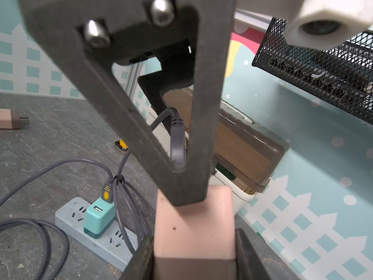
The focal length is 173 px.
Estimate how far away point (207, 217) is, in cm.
8.5
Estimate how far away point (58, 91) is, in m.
0.62
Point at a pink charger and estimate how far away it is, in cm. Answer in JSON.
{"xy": [194, 216], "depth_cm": 8.6}
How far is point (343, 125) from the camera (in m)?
0.37
